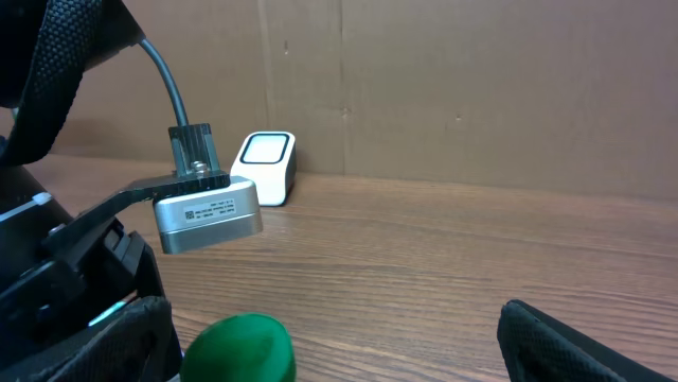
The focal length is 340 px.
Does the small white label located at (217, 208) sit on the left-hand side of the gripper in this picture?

Yes.

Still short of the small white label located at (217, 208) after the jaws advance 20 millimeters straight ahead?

Yes.

